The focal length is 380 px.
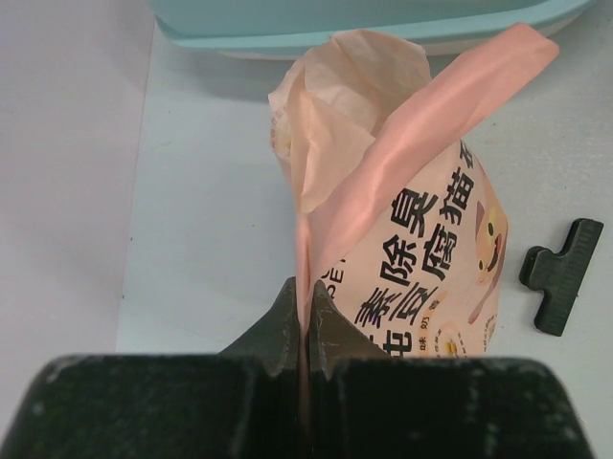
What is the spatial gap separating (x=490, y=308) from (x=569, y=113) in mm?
186

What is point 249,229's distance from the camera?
47.3 cm

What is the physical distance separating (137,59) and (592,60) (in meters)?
0.557

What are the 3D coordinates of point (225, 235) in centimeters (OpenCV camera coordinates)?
(-11.0, 0.4, 49.1)

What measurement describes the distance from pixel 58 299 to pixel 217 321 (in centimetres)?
21.5

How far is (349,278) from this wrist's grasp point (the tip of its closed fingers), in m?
0.033

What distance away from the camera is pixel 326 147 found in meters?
0.140

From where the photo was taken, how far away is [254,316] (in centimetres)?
46.7

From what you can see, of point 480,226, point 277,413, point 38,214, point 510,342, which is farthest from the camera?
point 38,214

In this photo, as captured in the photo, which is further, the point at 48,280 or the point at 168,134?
the point at 168,134

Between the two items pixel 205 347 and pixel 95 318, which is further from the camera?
pixel 95 318

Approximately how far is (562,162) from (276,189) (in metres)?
0.292

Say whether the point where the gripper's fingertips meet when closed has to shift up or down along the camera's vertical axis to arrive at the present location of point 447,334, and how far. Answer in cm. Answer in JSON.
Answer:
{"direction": "down", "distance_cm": 4.8}

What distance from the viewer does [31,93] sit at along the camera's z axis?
1.438 ft

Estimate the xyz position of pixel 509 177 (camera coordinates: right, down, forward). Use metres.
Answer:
(0.181, -0.050, 0.338)

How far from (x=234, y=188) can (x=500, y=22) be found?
336mm

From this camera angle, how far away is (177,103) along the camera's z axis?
0.536 metres

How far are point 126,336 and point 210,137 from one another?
33.4 centimetres

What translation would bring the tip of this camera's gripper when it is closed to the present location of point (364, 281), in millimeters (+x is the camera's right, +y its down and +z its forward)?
(28, 6, 32)

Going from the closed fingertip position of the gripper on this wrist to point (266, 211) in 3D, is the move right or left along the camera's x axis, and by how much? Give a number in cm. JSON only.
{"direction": "left", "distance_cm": 5.1}

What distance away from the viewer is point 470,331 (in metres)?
0.260

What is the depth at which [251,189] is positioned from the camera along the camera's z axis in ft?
1.551

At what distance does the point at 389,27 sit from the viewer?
294mm

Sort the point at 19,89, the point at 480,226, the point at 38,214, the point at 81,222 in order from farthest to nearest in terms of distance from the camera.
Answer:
1. the point at 81,222
2. the point at 38,214
3. the point at 19,89
4. the point at 480,226

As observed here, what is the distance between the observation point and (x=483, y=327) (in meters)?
0.272

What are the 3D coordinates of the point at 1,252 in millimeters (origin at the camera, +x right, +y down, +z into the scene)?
(-361, 24, 433)

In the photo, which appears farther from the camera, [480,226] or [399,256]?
[480,226]
